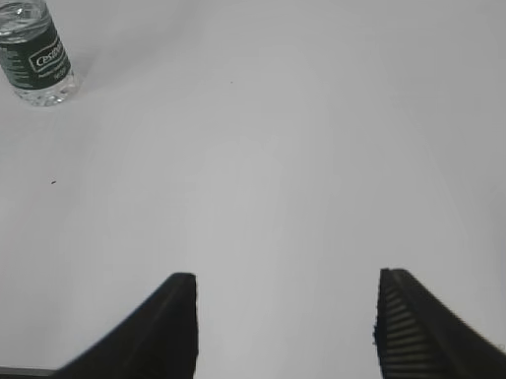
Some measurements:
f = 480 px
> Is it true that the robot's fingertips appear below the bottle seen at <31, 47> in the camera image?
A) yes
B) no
A) yes
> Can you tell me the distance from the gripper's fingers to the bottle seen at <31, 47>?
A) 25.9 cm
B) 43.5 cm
B) 43.5 cm
